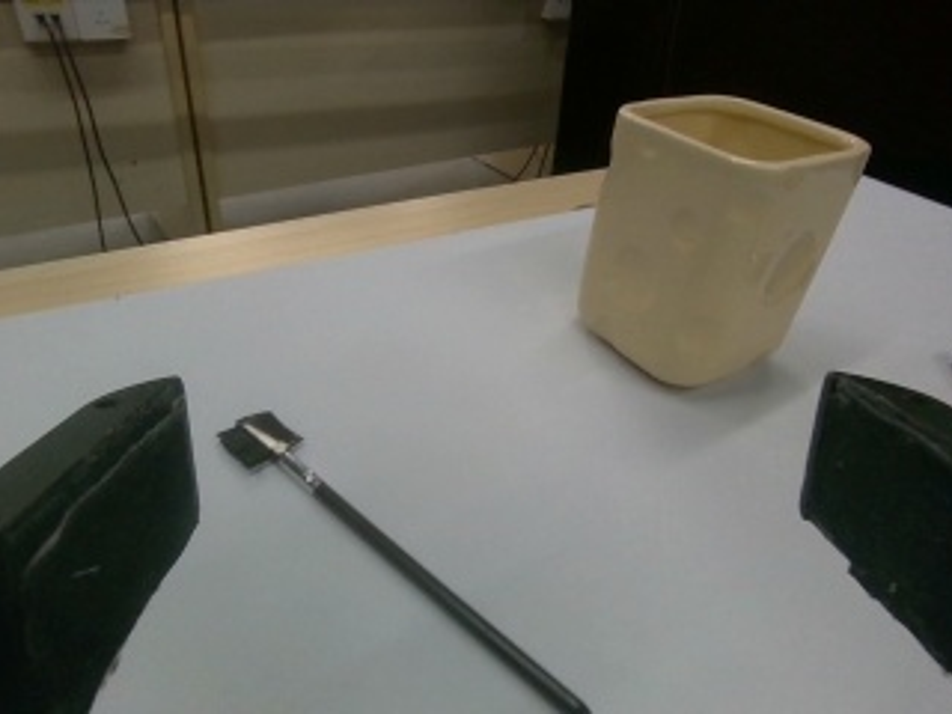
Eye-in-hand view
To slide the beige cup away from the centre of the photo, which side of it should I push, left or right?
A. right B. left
B
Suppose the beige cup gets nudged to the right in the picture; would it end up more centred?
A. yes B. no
B
